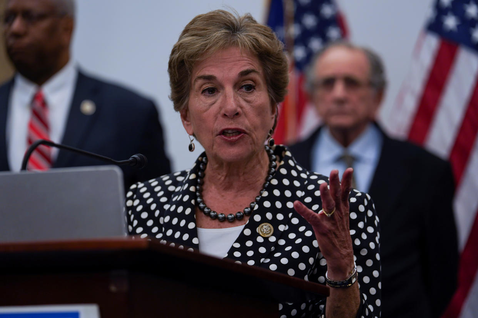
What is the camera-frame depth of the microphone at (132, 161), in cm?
409.0
